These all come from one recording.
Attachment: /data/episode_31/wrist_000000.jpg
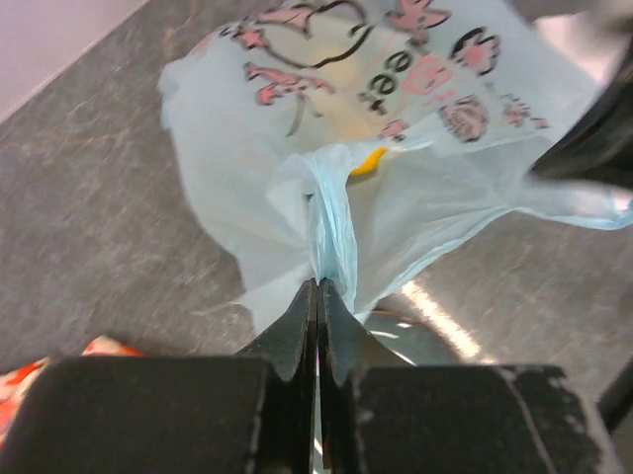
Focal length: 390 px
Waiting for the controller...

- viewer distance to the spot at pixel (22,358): 39.9 cm.
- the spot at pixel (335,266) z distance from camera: 14.2 cm.
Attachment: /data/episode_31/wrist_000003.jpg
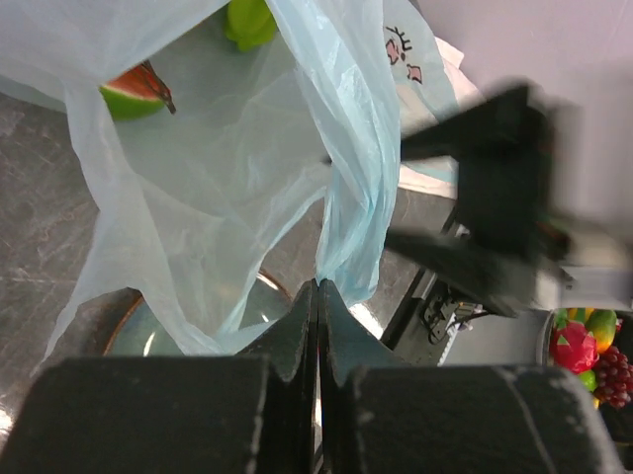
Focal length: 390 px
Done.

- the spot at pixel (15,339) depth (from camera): 27.9 cm.
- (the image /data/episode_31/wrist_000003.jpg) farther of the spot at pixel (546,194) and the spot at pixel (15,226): The spot at pixel (15,226).
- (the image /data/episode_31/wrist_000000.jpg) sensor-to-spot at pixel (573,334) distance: 45.7 cm.
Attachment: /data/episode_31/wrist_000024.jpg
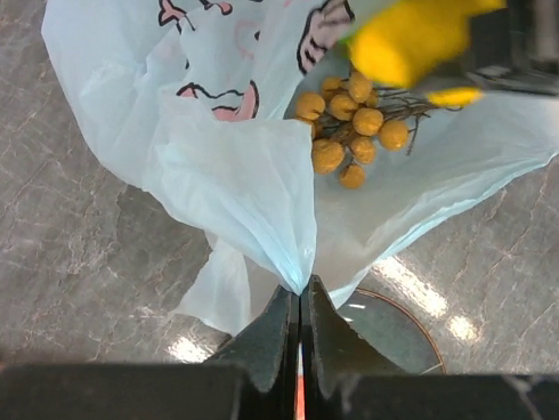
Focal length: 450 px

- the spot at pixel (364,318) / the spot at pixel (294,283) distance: 27.9 cm.
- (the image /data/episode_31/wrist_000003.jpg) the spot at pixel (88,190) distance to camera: 31.2 cm.
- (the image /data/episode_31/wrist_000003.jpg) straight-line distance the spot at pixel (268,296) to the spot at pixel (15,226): 22.4 cm.
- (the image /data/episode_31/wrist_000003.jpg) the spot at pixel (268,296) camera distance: 41.0 cm.
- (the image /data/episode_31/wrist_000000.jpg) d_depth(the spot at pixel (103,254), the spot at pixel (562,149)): 19.3 cm.
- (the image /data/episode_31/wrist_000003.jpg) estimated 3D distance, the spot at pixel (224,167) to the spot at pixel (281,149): 7.4 cm.
